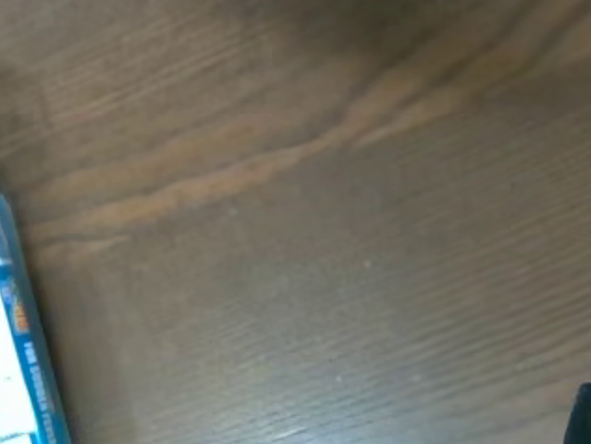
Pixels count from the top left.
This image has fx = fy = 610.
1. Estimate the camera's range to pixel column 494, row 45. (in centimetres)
33.0 centimetres
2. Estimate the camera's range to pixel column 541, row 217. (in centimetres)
31.9 centimetres
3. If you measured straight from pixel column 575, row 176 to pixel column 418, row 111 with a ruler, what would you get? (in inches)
3.4 inches
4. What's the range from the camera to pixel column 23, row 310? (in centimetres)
33.8 centimetres
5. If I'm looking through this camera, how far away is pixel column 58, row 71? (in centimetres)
36.7 centimetres
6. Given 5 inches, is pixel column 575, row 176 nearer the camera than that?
No
